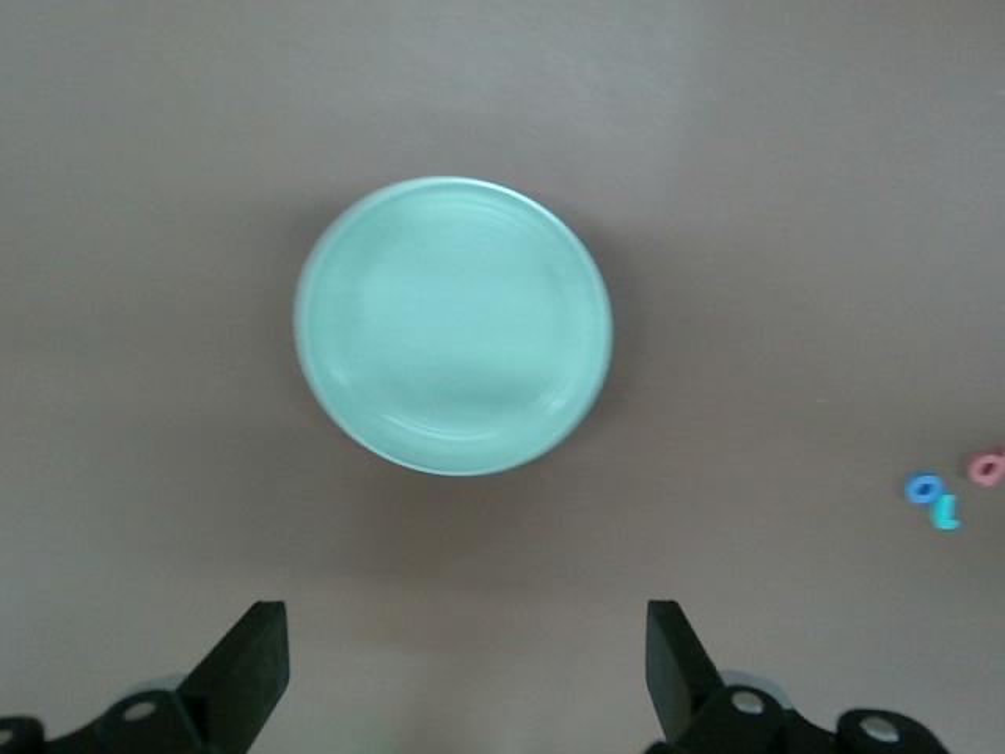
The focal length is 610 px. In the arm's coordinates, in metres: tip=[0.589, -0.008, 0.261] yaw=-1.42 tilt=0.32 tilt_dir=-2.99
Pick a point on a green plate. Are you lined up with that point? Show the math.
Green plate: pixel (453, 327)
Spot straight below the gripper: (490, 319)
Gap right in the picture ≈ -0.025 m
Gap up in the picture ≈ -0.004 m
Picture right, in the arm's axes = (cos(yaw), sin(yaw)) = (cos(-1.42), sin(-1.42)) = (0.150, -0.989)
Picture up, in the arm's axes = (-sin(yaw), cos(yaw)) = (0.989, 0.150)
Move = gap right × picture right + gap up × picture up = -0.025 × (0.150, -0.989) + (-0.004) × (0.989, 0.150) = (-0.008, 0.024) m
Target = tip + move = (0.589, -0.008) + (-0.008, 0.024) = (0.581, 0.016) m
Distance to move = √((-0.008)² + 0.024²) = 0.025 m
Lined up (within 0.02 m)? 0.025 ≥ 0.02, so no
